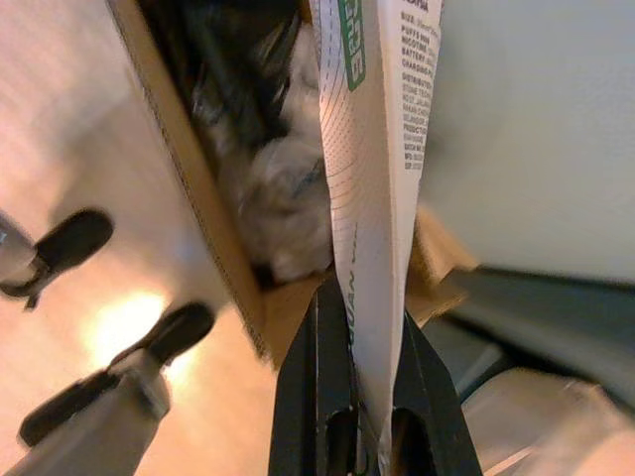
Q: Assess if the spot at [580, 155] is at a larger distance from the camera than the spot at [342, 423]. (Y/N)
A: Y
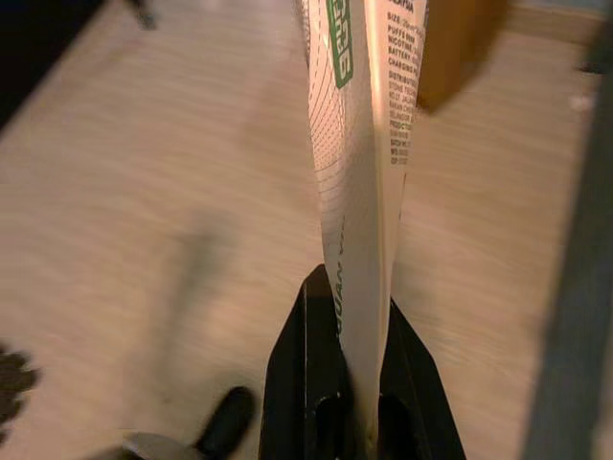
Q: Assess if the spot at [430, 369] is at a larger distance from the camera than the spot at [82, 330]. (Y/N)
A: N
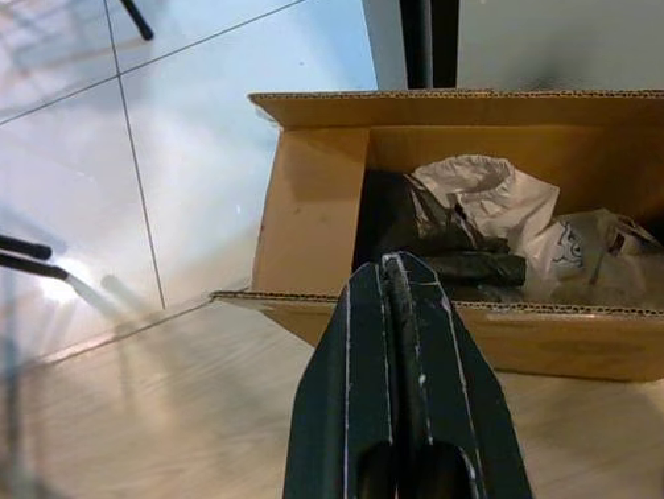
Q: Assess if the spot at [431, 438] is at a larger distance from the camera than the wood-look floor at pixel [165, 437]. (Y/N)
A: N
